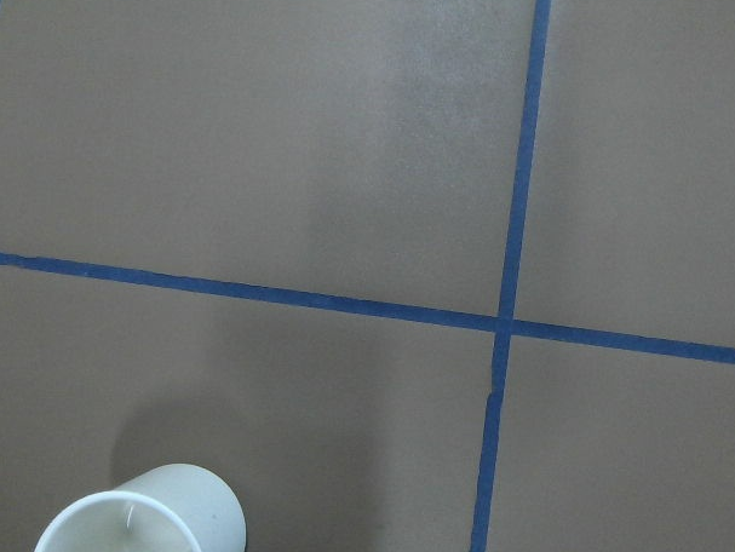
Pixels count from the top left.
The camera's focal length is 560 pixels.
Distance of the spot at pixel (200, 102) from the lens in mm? Approximately 396 millimetres
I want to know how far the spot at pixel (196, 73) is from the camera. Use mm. Approximately 398 millimetres
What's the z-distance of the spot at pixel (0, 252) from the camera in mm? Approximately 396 millimetres
